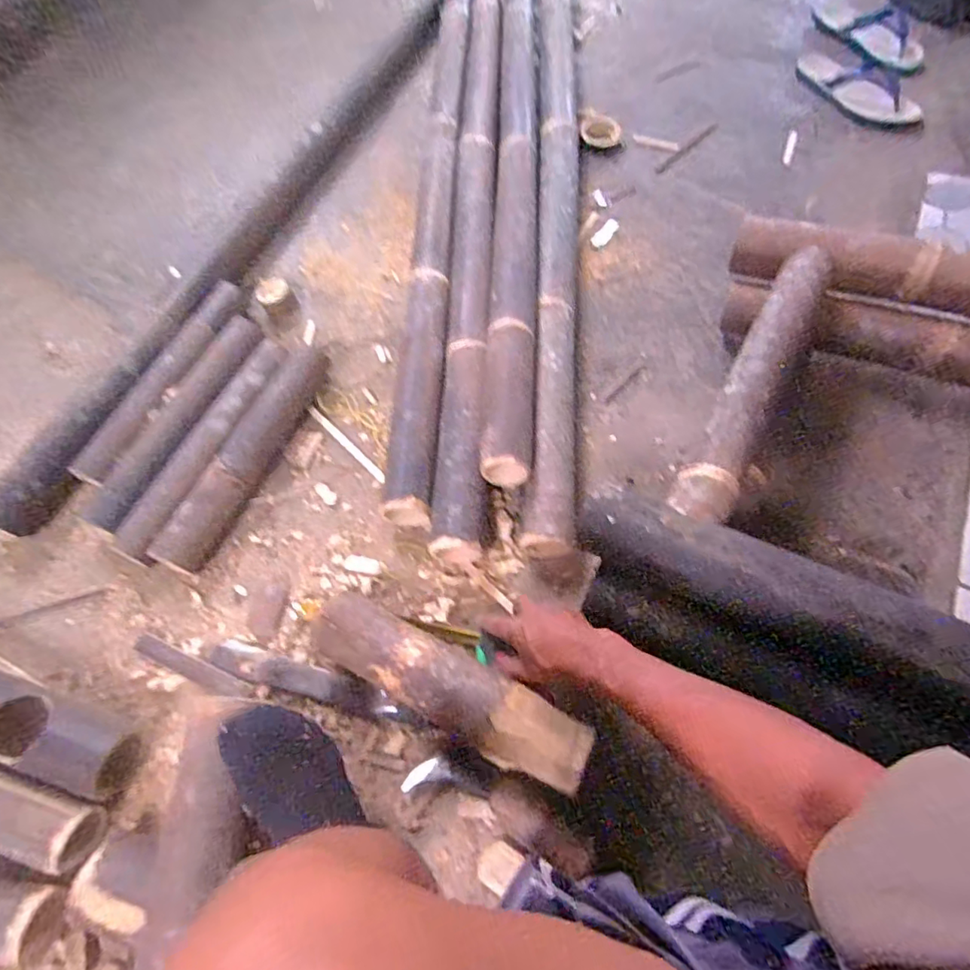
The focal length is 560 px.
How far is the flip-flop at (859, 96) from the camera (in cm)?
110.8
